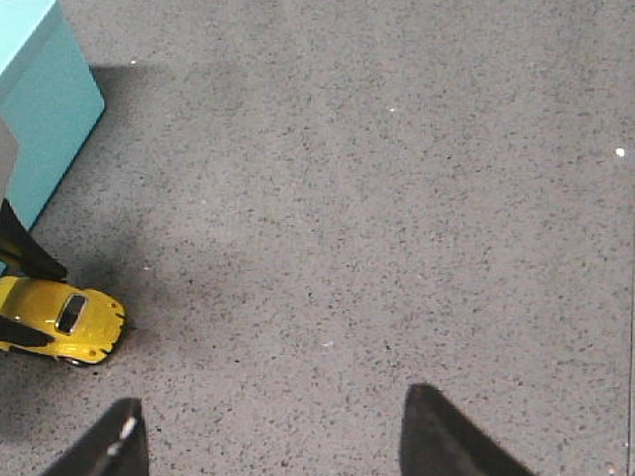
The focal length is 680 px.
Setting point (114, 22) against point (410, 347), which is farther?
point (114, 22)

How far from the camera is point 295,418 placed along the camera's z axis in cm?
36.5

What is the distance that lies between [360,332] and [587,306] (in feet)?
0.391

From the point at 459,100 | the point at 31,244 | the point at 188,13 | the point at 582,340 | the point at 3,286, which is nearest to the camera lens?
the point at 582,340

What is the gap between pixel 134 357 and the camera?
0.412 metres

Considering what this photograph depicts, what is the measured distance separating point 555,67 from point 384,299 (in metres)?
0.213

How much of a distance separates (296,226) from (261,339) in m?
0.085

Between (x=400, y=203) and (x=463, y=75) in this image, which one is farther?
(x=463, y=75)

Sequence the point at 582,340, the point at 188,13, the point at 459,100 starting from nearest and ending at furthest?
the point at 582,340, the point at 459,100, the point at 188,13

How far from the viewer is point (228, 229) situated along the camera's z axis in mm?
459

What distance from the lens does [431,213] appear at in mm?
432

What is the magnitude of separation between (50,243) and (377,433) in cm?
28.0

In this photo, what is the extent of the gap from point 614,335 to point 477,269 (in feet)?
0.255

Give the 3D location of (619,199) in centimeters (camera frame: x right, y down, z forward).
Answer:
(17.2, -2.2, 40.9)

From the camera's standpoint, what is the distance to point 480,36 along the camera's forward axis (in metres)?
0.523

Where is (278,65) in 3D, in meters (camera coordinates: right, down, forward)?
(-0.032, -0.139, 0.557)

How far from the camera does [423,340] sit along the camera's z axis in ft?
1.242

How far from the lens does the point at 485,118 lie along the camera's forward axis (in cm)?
47.1

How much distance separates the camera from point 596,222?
1.319 ft

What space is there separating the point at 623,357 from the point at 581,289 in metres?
0.043

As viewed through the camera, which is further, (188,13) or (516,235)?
(188,13)

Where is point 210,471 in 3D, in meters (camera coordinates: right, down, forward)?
(-0.057, 0.123, 0.357)

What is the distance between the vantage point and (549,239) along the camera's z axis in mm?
402
